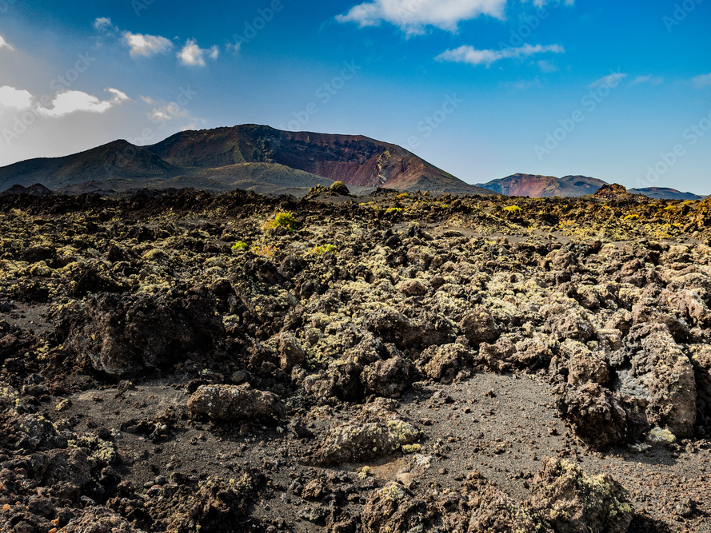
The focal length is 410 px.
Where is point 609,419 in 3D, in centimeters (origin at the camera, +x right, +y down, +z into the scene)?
(280, 168, 443)

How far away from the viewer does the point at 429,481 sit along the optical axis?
4.10m

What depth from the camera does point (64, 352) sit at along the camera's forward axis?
20.2 ft

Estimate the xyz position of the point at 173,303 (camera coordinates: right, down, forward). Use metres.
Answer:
(-2.87, 0.59, 6.48)

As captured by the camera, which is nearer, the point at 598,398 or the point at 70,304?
the point at 598,398

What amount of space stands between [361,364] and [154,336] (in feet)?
10.2

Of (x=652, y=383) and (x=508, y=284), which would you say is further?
(x=508, y=284)

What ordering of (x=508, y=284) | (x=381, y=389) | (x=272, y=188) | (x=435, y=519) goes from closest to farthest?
(x=435, y=519), (x=381, y=389), (x=508, y=284), (x=272, y=188)

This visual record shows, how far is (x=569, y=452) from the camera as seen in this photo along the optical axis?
446 centimetres

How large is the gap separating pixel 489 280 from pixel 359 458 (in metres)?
6.57

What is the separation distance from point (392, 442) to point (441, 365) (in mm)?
1953

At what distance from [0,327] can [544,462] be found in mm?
8115

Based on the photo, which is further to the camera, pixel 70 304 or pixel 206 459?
pixel 70 304

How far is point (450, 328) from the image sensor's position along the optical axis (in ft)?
23.7

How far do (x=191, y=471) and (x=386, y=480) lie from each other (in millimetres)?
2031

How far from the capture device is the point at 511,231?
1766 cm

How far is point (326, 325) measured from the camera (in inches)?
297

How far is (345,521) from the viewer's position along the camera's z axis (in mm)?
3663

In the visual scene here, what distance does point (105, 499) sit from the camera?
148 inches

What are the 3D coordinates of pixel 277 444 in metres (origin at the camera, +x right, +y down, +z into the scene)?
(-0.91, 2.10, 4.80)

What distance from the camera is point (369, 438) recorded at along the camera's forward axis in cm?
460

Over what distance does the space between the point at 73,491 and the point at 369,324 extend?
4539mm

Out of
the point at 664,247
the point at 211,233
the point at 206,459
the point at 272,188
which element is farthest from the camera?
the point at 272,188
